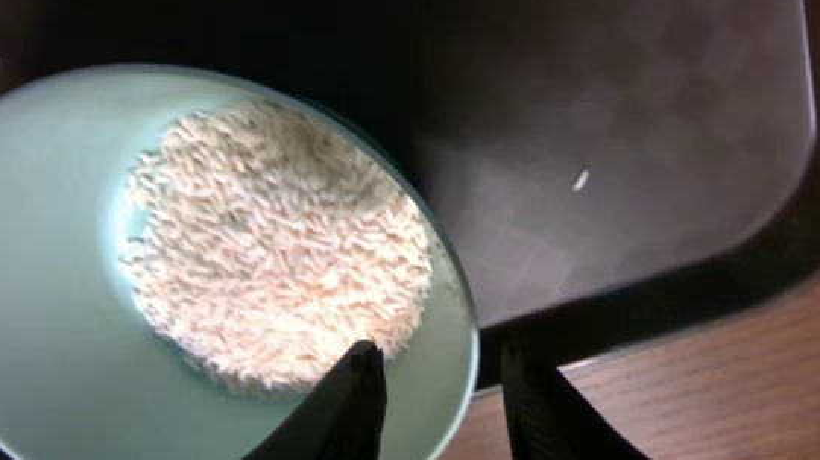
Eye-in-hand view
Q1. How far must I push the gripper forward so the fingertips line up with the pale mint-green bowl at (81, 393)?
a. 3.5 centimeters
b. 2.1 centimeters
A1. b

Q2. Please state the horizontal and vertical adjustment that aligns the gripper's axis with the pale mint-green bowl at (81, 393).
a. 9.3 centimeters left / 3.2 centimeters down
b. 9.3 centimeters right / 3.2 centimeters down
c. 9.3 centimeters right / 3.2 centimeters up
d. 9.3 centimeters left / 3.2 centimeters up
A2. a

